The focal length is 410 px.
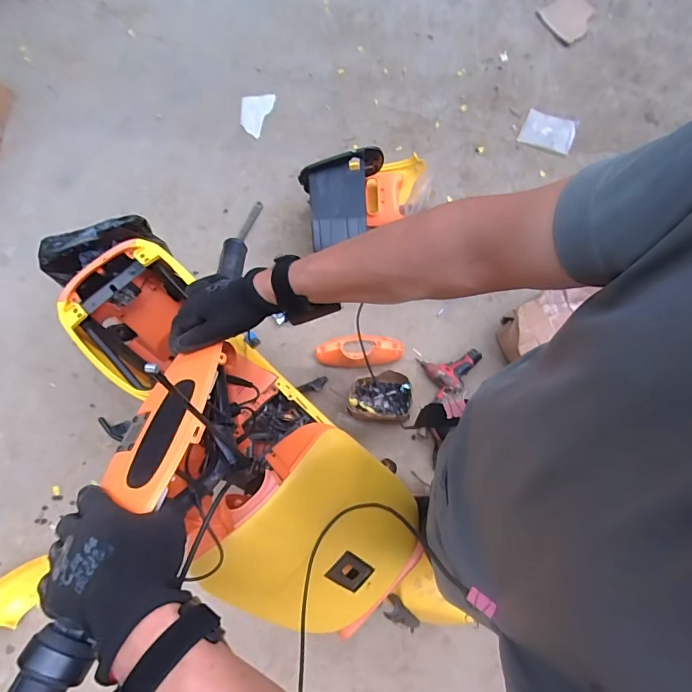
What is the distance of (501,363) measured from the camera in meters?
1.418

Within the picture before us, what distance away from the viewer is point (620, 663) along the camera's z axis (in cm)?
18.1

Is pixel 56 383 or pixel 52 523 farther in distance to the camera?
pixel 56 383

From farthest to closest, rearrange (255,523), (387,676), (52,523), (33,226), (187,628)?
(33,226), (52,523), (387,676), (255,523), (187,628)

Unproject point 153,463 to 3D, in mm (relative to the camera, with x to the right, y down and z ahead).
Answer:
(-185, 113, 401)

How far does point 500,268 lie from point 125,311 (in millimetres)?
1005

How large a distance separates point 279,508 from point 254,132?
183.5 centimetres

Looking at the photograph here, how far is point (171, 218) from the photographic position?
5.768ft

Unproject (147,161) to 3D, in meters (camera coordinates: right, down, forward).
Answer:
(-0.808, -0.757, 1.718)

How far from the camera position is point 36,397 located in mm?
1555

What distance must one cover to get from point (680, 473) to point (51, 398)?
184.7 cm

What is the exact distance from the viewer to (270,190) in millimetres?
1797

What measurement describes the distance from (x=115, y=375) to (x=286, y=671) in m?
1.010

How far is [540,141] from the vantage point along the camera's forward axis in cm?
174.3

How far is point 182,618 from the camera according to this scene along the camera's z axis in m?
0.285

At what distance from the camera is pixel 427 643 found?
122.4 cm

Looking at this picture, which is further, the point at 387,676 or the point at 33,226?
the point at 33,226

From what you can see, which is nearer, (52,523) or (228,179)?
(52,523)

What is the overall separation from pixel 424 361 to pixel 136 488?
3.841 ft

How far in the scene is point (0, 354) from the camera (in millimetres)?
1629

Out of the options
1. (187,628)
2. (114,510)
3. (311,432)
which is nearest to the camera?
(187,628)

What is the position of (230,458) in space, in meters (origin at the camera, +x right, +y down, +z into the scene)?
(-0.132, 0.130, 0.474)

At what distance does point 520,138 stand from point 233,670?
206.9 centimetres
